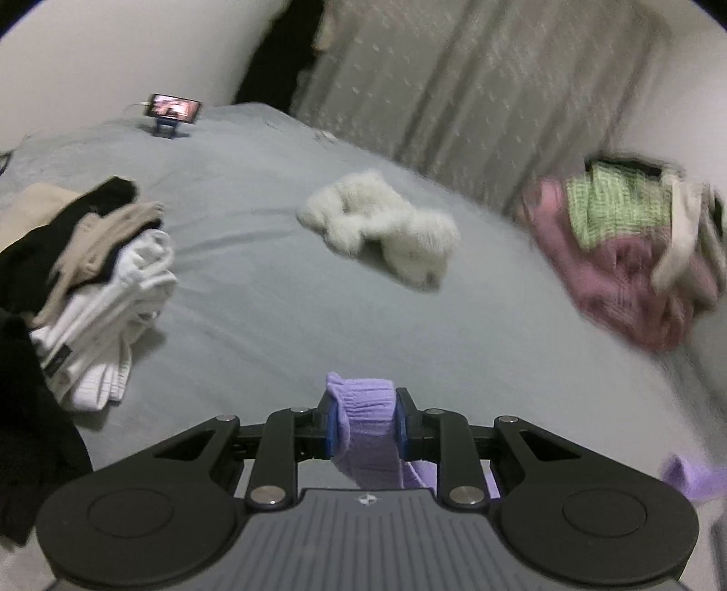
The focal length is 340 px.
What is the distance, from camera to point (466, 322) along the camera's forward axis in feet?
1.721

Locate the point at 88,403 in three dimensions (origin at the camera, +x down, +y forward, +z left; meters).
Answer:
(0.067, 0.165, 0.193)

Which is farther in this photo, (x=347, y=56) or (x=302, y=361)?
(x=347, y=56)

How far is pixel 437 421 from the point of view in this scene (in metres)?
0.096

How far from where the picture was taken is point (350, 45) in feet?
6.501

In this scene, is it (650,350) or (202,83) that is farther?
(202,83)

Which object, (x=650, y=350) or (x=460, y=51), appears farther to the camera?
(x=460, y=51)

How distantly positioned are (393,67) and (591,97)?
4.973ft

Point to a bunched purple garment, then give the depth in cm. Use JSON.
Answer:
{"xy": [366, 411], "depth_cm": 12.1}

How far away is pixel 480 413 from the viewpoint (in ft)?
1.198

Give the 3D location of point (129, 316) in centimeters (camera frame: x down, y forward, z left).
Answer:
(0.7, 20.8, 18.0)

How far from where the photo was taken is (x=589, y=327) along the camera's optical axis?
80.8 centimetres

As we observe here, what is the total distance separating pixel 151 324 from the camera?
26.7cm

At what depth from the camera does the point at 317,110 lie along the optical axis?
230.3 centimetres

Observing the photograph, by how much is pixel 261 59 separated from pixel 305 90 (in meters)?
0.454

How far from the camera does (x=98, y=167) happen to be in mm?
436

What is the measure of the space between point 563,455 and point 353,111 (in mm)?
2664

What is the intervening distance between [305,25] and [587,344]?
2.606 meters
